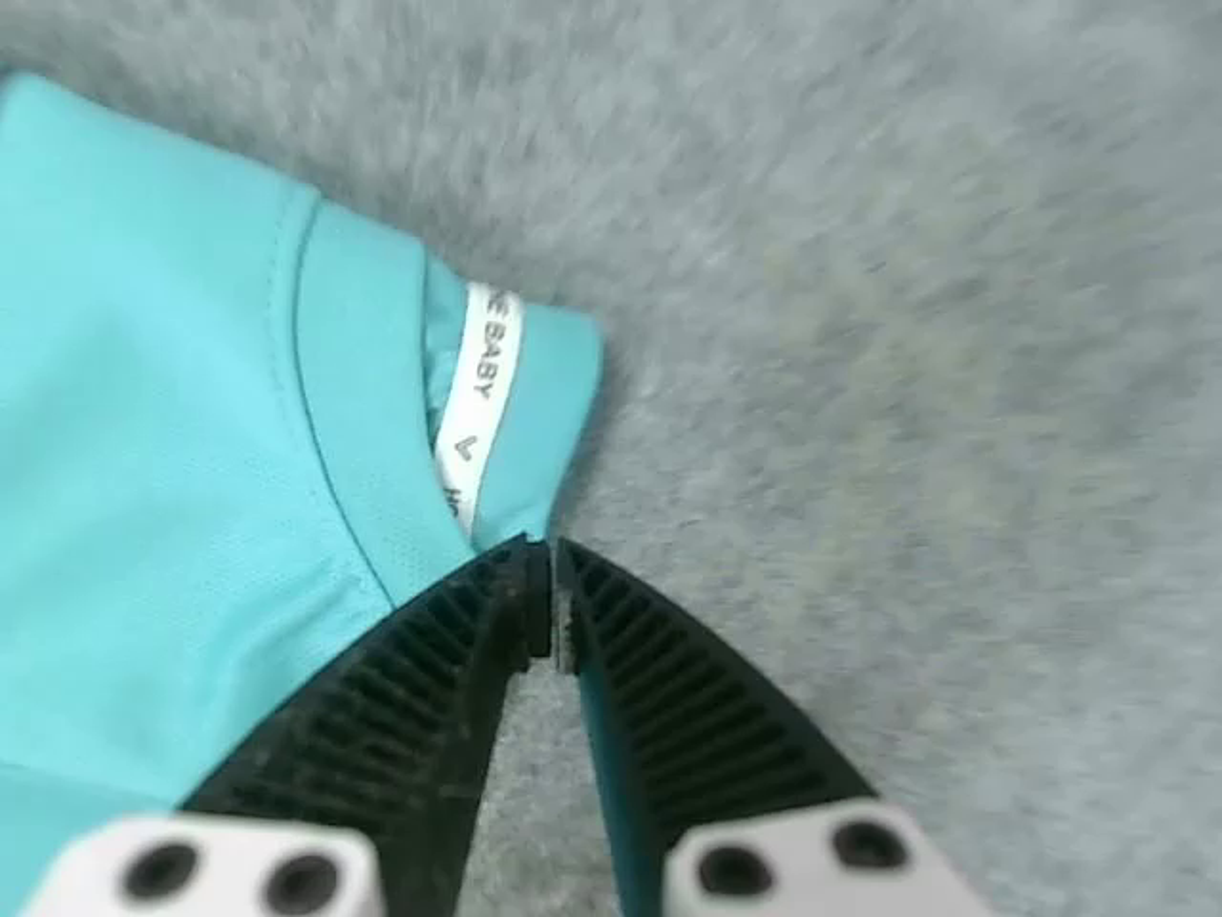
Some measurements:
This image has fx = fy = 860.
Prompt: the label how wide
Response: Approximately 11 millimetres.

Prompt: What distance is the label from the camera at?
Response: Approximately 158 millimetres.

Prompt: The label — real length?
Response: Approximately 41 millimetres.

